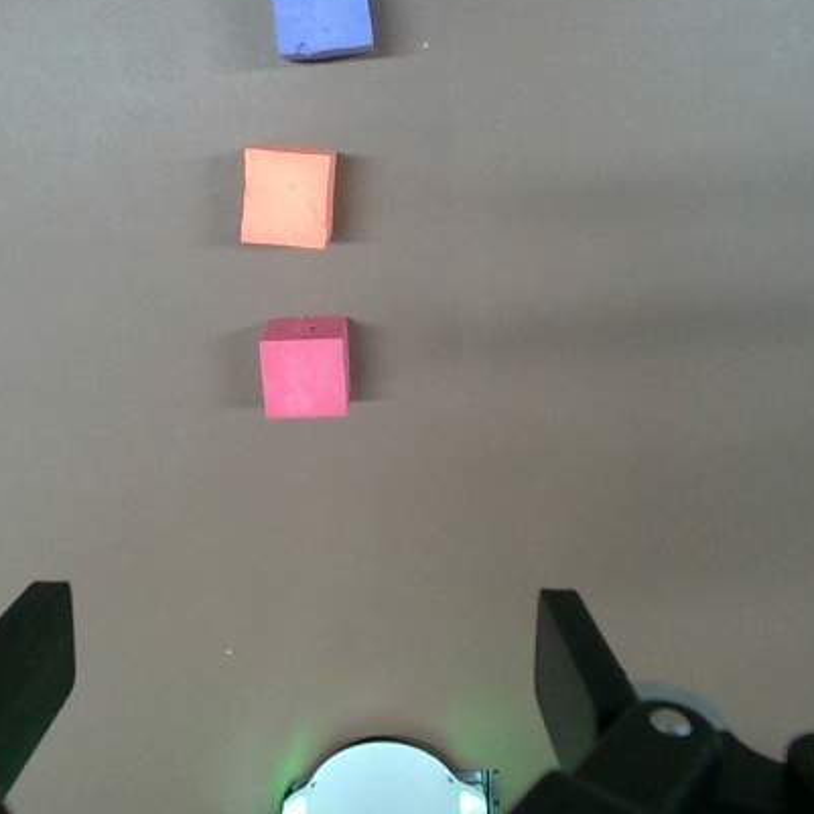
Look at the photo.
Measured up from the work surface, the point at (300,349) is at 5.7 centimeters.
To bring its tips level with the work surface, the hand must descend 45.2 centimeters.
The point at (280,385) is 5.7 centimeters above the work surface.
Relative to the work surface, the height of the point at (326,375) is 5.7 centimeters.
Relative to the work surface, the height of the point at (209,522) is 0.0 centimeters.
